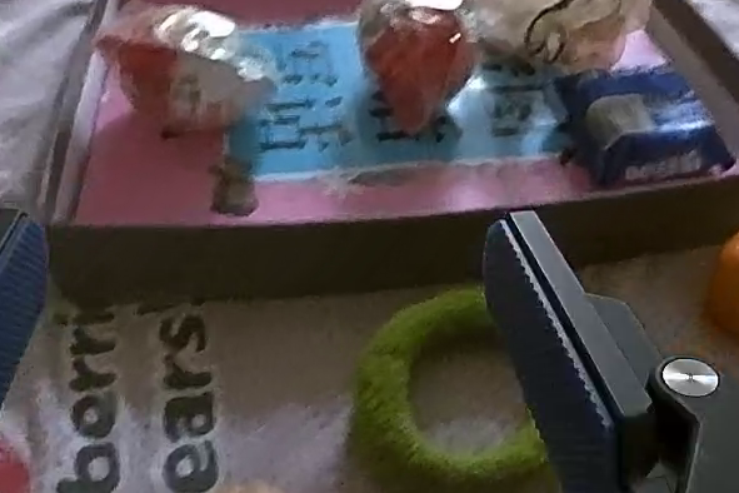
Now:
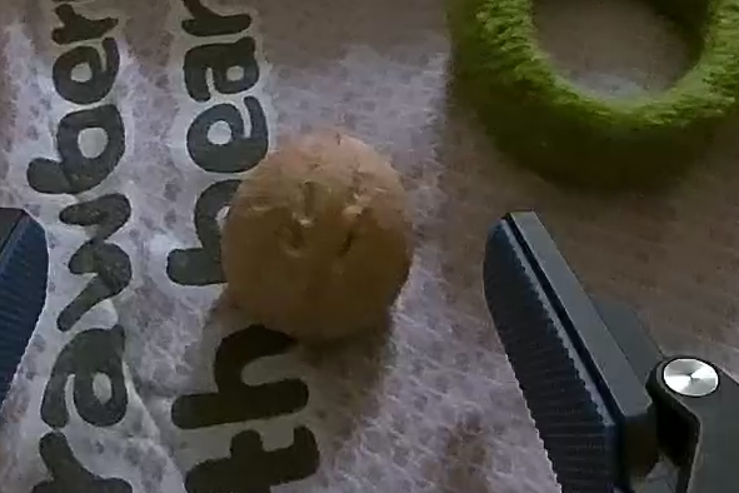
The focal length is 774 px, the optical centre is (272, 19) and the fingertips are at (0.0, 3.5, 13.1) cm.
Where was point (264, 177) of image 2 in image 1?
out of view
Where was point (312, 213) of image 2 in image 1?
out of view
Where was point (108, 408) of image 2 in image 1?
out of view
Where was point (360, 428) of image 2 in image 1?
out of view
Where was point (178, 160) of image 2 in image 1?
[156, 484]
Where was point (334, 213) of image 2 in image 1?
out of view
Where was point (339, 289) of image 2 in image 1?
out of view
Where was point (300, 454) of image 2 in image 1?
out of view
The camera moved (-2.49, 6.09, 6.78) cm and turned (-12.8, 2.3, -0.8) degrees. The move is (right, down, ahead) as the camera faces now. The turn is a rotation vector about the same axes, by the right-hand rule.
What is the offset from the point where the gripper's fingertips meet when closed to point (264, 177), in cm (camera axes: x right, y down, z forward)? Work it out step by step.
Match in image 1: out of view, so can't triangulate
Depth by eye: about 12.5 cm
Right of the camera = (x - centre x) * depth / focal length = (264 - 272) * 12.5 / 774 = -0.1 cm
Down from the camera = (y - centre y) * depth / focal length = (177 - 19) * 12.5 / 774 = 2.6 cm
From the fingertips = (right, down, depth) - fingertips = (-0.1, 2.6, 12.5) - (0.0, 3.5, 13.1) = (-0.1, -0.9, -0.6) cm
If I closed now, would that point be between the fingertips? maybe
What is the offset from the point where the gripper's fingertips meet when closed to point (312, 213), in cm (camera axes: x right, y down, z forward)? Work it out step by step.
Match in image 1: out of view, so can't triangulate
Depth by eye: about 11.8 cm
Right of the camera = (x - centre x) * depth / focal length = (312 - 272) * 11.8 / 774 = 0.6 cm
Down from the camera = (y - centre y) * depth / focal length = (213 - 19) * 11.8 / 774 = 3.0 cm
From the fingertips = (right, down, depth) - fingertips = (0.6, 3.0, 11.8) - (0.0, 3.5, 13.1) = (0.6, -0.5, -1.3) cm
If I closed now, would that point be between the fingertips? yes
